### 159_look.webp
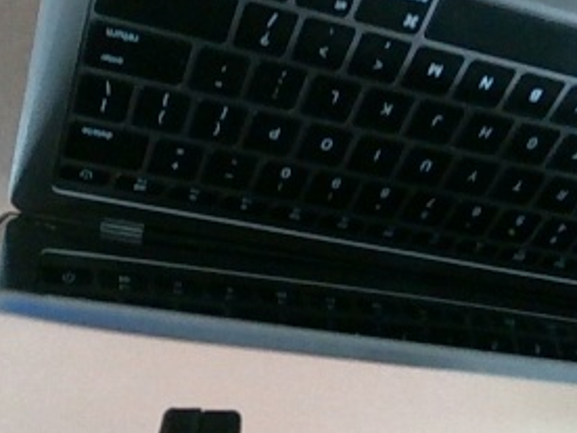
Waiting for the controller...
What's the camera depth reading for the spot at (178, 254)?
28.0 centimeters.
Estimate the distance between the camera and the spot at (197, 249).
29.0 centimeters.
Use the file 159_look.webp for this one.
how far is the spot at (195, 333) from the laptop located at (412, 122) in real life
10.2 centimeters.
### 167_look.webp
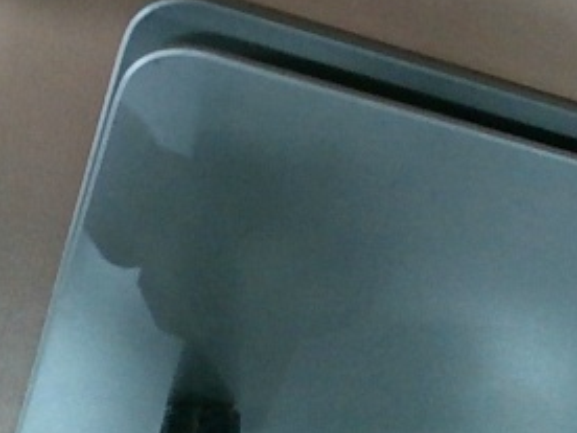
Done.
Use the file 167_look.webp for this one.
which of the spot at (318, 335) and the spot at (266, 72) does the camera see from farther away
The spot at (318, 335).
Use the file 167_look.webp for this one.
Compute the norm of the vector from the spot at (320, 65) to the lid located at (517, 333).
7.3 centimeters.
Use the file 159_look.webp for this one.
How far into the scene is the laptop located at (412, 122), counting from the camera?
27.4 centimeters.
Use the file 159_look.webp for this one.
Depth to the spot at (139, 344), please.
33.9 centimeters.
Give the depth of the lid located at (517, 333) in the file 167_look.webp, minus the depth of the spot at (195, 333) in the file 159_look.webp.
-6.6 centimeters.
